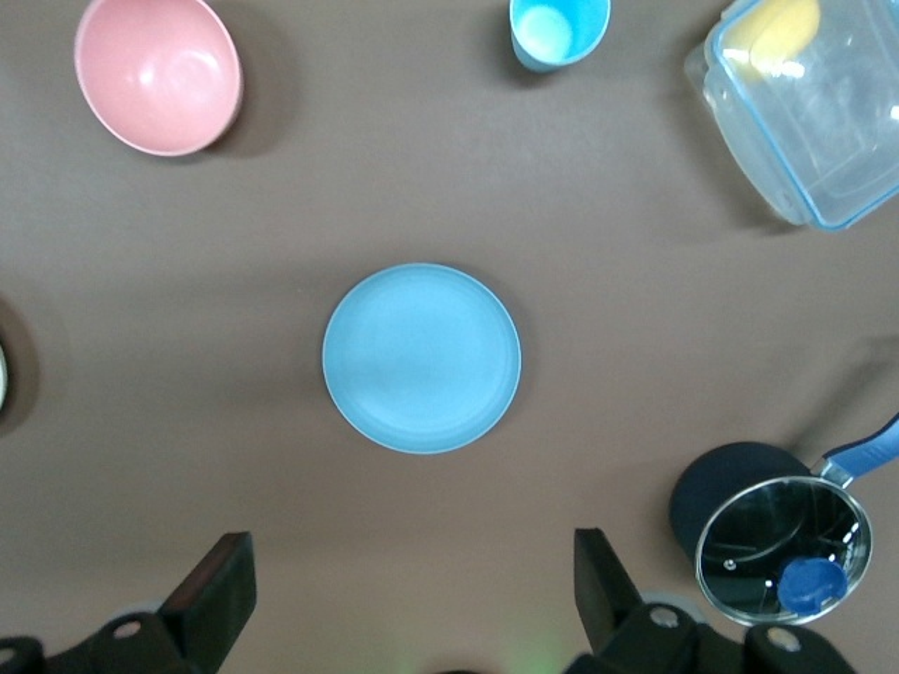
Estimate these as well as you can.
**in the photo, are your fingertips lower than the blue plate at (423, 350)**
Yes.

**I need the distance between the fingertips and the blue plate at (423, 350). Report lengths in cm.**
40.6 cm.

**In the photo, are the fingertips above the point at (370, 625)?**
Yes.

